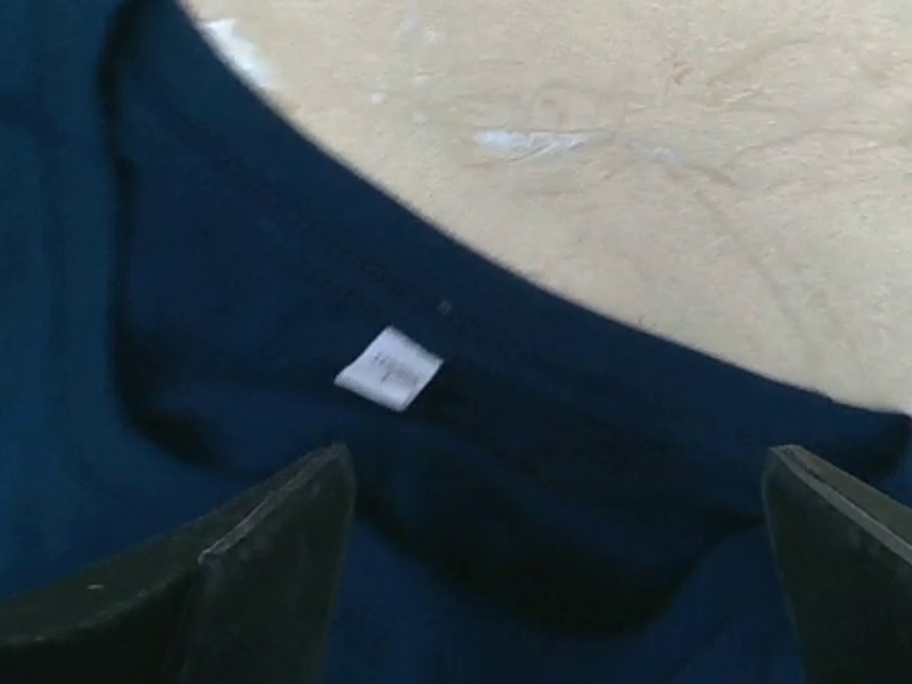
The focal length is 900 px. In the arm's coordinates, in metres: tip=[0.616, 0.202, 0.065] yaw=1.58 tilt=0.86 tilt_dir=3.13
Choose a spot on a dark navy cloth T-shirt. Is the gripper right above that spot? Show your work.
Dark navy cloth T-shirt: at (44, 277)
Going straight down, the gripper lands at: (555, 432)
Gap right in the image ≈ -0.109 m
Gap up in the image ≈ 0.033 m
Image right, in the arm's axes = (cos(yaw), sin(yaw)) = (cos(1.58), sin(1.58)) = (-0.009, 1.000)
Image up, in the arm's axes = (-sin(yaw), cos(yaw)) = (-1.000, -0.009)
Move = gap right × image right + gap up × image up = -0.109 × (-0.009, 1.000) + 0.033 × (-1.000, -0.009) = (-0.032, -0.109) m
New position = tip + move = (0.616, 0.202) + (-0.032, -0.109) = (0.584, 0.093) m
Distance to move = √((-0.032)² + (-0.109)²) = 0.114 m
Lined up (within 0.02 m)? 0.114 ≥ 0.02, so no
